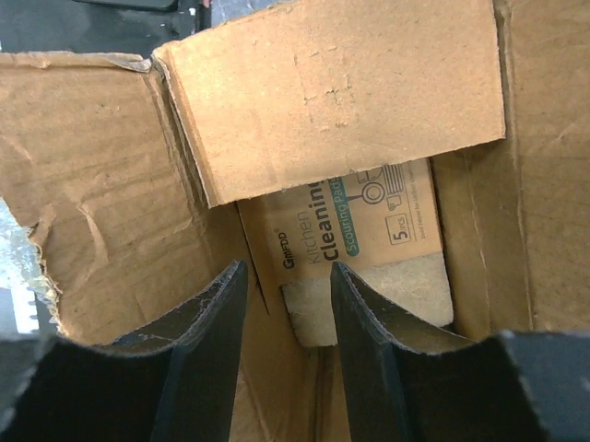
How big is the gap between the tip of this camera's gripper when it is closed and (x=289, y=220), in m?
0.059

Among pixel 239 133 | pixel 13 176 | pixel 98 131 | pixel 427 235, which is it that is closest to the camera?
pixel 13 176

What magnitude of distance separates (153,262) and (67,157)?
0.137ft

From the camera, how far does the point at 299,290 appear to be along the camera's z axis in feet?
0.713

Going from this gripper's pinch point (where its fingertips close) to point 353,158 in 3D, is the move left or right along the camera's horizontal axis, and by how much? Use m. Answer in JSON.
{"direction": "right", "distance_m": 0.023}

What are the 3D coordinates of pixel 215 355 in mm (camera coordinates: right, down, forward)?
(-20, 34, 90)

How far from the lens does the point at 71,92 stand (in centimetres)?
10.3

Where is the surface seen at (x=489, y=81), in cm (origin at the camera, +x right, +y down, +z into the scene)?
(6.6, -4.7, 12.0)

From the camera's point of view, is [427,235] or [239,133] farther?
[427,235]

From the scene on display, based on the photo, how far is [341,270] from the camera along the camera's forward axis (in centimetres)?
13.2

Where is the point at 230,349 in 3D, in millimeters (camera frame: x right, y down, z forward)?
(-19, 39, 110)

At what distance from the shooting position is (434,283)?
20.5 centimetres

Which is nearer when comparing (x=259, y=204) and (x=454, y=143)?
(x=454, y=143)

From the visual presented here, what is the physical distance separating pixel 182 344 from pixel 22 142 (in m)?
0.069

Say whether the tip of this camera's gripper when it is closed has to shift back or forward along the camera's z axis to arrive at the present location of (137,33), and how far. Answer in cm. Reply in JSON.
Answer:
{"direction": "forward", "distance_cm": 7.9}

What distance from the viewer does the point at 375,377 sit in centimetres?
7.4

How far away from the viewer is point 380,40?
11.7 centimetres

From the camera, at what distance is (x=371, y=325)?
84mm

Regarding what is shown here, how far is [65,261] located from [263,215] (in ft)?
0.385

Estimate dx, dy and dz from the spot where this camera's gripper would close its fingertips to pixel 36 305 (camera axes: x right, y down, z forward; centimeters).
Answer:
(-18.0, 3.9, 10.4)

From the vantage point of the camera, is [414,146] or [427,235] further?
[427,235]

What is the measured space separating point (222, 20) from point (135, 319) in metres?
0.205

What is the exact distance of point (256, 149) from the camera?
0.429 ft

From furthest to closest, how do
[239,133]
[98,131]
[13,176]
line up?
[239,133] > [98,131] > [13,176]

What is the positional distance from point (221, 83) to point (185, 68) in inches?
0.53

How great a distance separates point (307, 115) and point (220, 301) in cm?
6.9

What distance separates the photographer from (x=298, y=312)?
0.729 ft
